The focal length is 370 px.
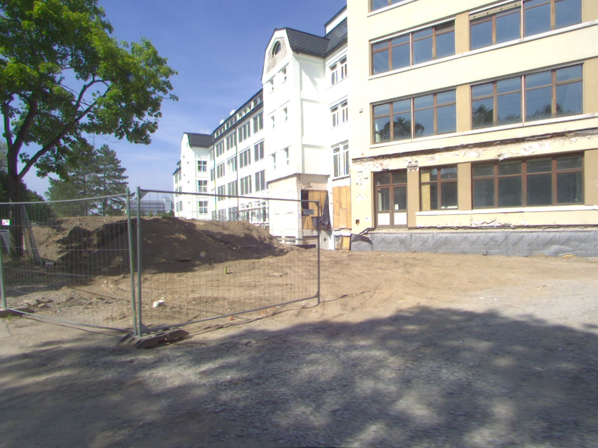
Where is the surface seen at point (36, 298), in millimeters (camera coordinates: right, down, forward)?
(-5297, 1445, 7650)

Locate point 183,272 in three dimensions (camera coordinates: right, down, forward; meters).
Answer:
(-3.75, 1.53, 12.15)

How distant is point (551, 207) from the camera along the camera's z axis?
59.1 ft

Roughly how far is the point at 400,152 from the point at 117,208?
66.7m

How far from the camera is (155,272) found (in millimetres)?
12242

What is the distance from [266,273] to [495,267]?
7340 millimetres

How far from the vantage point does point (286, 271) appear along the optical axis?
1141cm

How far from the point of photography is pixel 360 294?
8170 mm

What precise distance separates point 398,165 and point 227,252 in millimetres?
11828

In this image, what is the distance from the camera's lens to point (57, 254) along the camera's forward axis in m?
16.6

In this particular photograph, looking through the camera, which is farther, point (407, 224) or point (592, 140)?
point (407, 224)

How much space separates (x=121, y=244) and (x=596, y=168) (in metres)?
21.7

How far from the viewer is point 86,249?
1661 centimetres

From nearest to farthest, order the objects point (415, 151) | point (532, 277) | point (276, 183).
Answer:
point (532, 277)
point (415, 151)
point (276, 183)

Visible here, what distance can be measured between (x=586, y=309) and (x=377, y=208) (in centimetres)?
1730

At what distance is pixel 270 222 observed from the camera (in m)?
41.1

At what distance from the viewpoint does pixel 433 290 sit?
8486mm

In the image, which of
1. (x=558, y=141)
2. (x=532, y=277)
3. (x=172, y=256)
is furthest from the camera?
(x=558, y=141)

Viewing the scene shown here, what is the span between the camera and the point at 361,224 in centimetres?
2370

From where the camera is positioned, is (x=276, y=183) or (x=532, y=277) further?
(x=276, y=183)

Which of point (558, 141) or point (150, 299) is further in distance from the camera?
point (558, 141)

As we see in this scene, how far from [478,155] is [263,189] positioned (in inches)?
1384

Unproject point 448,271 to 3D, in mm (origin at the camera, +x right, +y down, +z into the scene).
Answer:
(4688, 1427, 11232)
